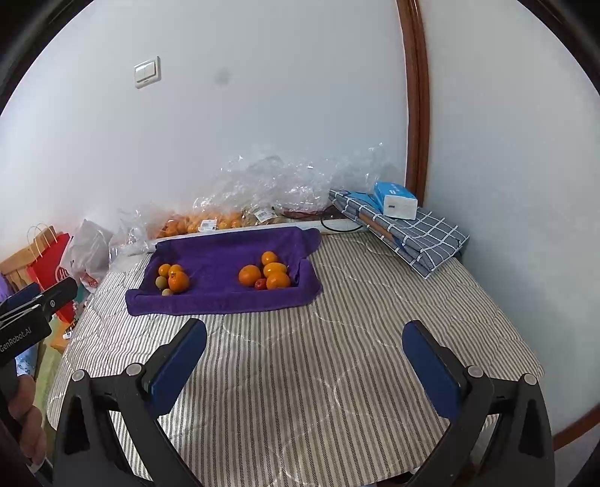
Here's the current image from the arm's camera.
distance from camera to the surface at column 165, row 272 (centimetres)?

42.8

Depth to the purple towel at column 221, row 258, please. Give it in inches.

19.3

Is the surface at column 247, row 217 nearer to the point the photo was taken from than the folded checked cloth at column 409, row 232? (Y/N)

N

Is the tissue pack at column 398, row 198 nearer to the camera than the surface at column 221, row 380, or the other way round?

surface at column 221, row 380

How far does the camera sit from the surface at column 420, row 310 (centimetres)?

34.6

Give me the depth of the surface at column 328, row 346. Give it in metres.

0.310

